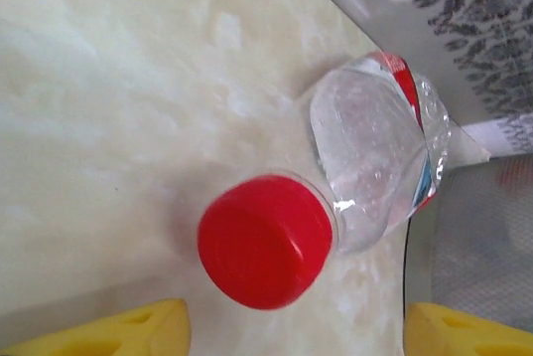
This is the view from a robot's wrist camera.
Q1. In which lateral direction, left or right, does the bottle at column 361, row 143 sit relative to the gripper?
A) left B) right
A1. B

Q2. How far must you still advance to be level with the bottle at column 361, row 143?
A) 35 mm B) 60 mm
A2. B

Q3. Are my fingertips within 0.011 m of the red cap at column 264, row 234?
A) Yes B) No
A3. B

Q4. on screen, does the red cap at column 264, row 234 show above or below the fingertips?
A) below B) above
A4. B

